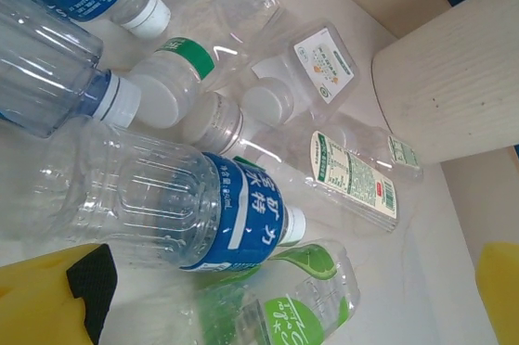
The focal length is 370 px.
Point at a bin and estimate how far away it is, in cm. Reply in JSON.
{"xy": [473, 80], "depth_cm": 47.0}
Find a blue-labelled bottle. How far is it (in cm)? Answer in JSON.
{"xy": [176, 210], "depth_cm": 16.5}
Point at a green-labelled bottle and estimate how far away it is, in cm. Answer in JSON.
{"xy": [292, 307], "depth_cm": 19.8}
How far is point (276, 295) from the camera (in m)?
0.195
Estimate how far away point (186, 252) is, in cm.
17.4
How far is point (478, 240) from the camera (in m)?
0.718
